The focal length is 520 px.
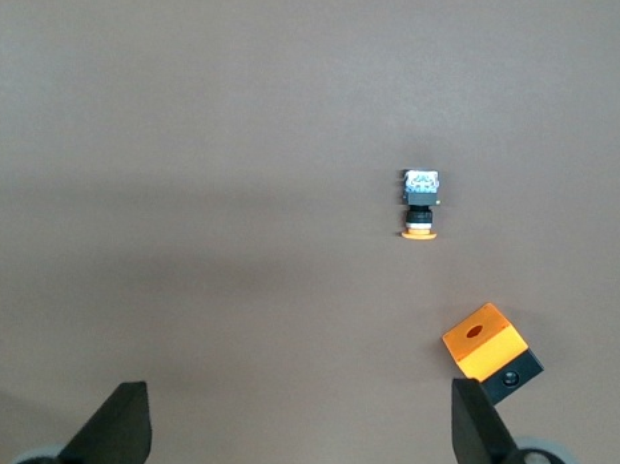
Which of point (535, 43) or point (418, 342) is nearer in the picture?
point (535, 43)

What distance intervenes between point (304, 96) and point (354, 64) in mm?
66

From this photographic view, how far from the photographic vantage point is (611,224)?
1.901 ft

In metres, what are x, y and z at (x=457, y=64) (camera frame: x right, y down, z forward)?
(0.162, -0.185, 0.551)

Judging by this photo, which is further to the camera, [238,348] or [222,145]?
[238,348]

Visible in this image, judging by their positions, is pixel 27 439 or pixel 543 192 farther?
pixel 27 439

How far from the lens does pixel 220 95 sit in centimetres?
57.0

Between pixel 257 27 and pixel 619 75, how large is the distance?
0.405 meters

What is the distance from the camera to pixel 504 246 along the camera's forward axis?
1.937 feet

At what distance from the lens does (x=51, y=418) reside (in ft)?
2.151

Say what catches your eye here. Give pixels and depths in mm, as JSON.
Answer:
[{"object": "orange block", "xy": [484, 343], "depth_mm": 542}, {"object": "button", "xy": [421, 204], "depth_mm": 556}]

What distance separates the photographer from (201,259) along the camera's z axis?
1.996 ft

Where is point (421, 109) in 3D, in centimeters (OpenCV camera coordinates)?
(12.4, -13.7, 56.3)

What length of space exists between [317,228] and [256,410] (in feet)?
0.782

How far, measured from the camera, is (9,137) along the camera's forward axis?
589mm

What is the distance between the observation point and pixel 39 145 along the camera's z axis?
1.934 ft

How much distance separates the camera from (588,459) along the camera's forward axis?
2.101 feet

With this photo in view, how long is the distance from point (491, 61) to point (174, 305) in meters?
0.457
